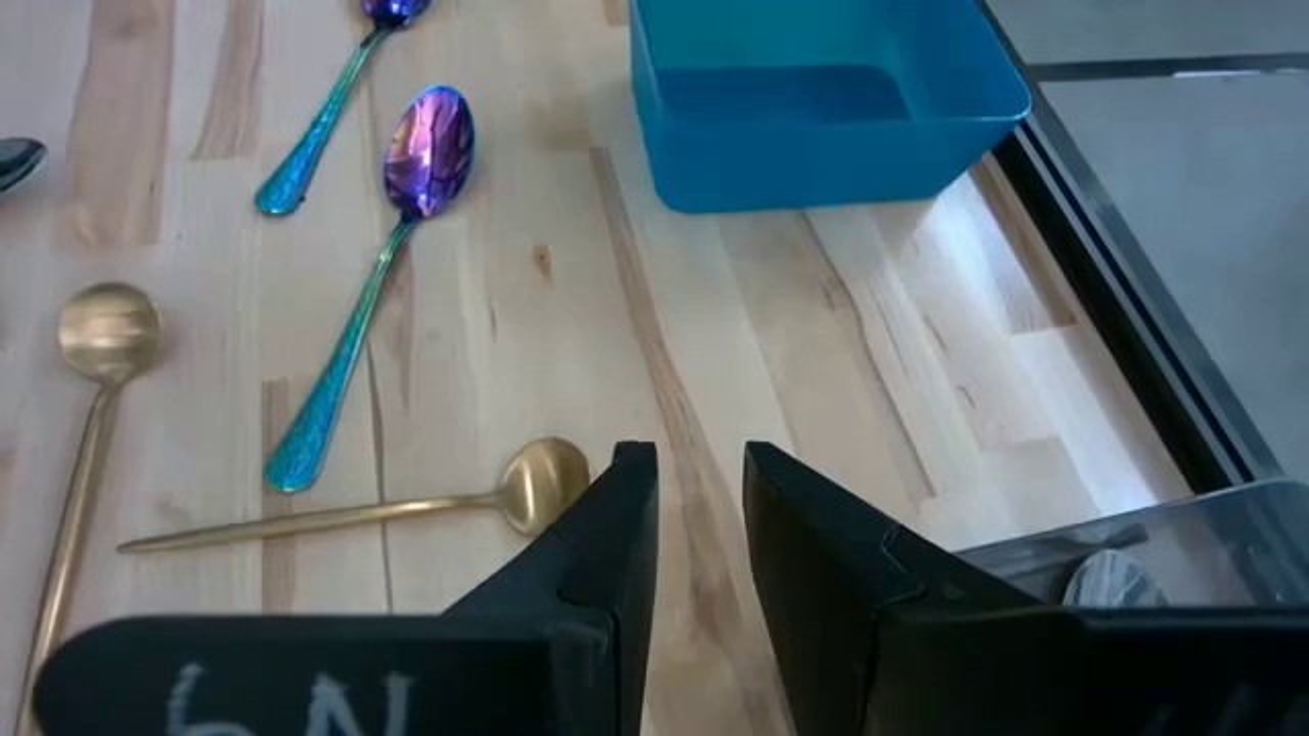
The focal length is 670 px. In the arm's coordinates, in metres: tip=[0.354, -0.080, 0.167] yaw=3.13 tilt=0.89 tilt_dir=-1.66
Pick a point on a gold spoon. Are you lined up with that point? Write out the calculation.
Gold spoon: at (547, 473)
Spot straight below the gripper: (638, 630)
Offset right in the image: about -0.039 m
Offset up in the image: about 0.059 m
Image right, in the arm's axes = (cos(yaw), sin(yaw)) = (cos(3.13), sin(3.13)) = (-1.000, 0.012)
Image up, in the arm's axes = (-sin(yaw), cos(yaw)) = (-0.012, -1.000)
Move = offset right * image right + offset up * image up = -0.039 * (-1.000, 0.012) + 0.059 * (-0.012, -1.000) = (0.038, -0.059) m
Goal = tip + move = (0.354, -0.080) + (0.038, -0.059) = (0.392, -0.139) m
Length of the move = sqrt(0.038^2 + (-0.059)^2) = 0.070 m
Lined up (within 0.02 m)? 0.070 >= 0.02, so no
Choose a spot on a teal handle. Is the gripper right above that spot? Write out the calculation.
Teal handle: at (297, 458)
Spot straight below the gripper: (638, 630)
Offset right in the image: about -0.139 m
Offset up in the image: about 0.060 m
Image right, in the arm's axes = (cos(yaw), sin(yaw)) = (cos(3.13), sin(3.13)) = (-1.000, 0.012)
Image up, in the arm's axes = (-sin(yaw), cos(yaw)) = (-0.012, -1.000)
Move = offset right * image right + offset up * image up = -0.139 * (-1.000, 0.012) + 0.060 * (-0.012, -1.000) = (0.138, -0.062) m
Goal = tip + move = (0.354, -0.080) + (0.138, -0.062) = (0.492, -0.142) m
Length of the move = sqrt(0.138^2 + (-0.062)^2) = 0.151 m
Lined up (within 0.02 m)? 0.151 >= 0.02, so no
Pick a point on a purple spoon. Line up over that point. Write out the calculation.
Purple spoon: at (430, 154)
Spot straight below the gripper: (638, 630)
Offset right in the image: about -0.103 m
Offset up in the image: about 0.203 m
Image right, in the arm's axes = (cos(yaw), sin(yaw)) = (cos(3.13), sin(3.13)) = (-1.000, 0.012)
Image up, in the arm's axes = (-sin(yaw), cos(yaw)) = (-0.012, -1.000)
Move = offset right * image right + offset up * image up = -0.103 * (-1.000, 0.012) + 0.203 * (-0.012, -1.000) = (0.101, -0.204) m
Goal = tip + move = (0.354, -0.080) + (0.101, -0.204) = (0.455, -0.284) m
Length of the move = sqrt(0.101^2 + (-0.204)^2) = 0.228 m
Lined up already (within 0.02 m)? 0.228 >= 0.02, so no
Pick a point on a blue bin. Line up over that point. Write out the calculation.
Blue bin: at (821, 103)
Spot straight below the gripper: (638, 630)
Offset right in the image: about 0.107 m
Offset up in the image: about 0.296 m
Image right, in the arm's axes = (cos(yaw), sin(yaw)) = (cos(3.13), sin(3.13)) = (-1.000, 0.012)
Image up, in the arm's axes = (-sin(yaw), cos(yaw)) = (-0.012, -1.000)
Move = offset right * image right + offset up * image up = 0.107 * (-1.000, 0.012) + 0.296 * (-0.012, -1.000) = (-0.111, -0.295) m
Goal = tip + move = (0.354, -0.080) + (-0.111, -0.295) = (0.243, -0.375) m
Length of the move = sqrt((-0.111)^2 + (-0.295)^2) = 0.315 m
Lined up already (within 0.02 m)? 0.315 >= 0.02, so no
